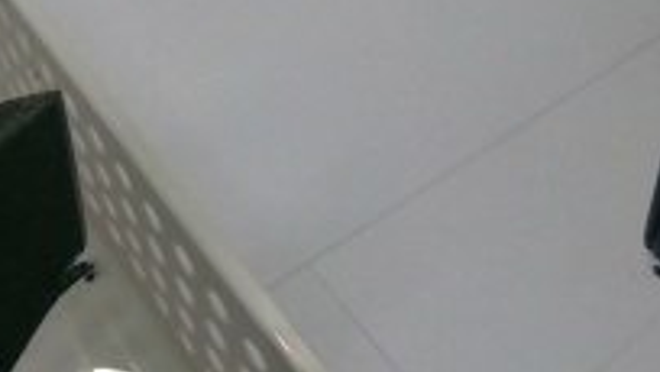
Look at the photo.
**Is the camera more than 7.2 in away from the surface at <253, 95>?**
Yes

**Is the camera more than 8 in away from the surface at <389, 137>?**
Yes

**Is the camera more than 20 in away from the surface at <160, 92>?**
No

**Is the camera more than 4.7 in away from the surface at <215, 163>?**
Yes

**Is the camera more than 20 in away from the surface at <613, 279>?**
No

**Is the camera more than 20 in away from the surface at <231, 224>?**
No

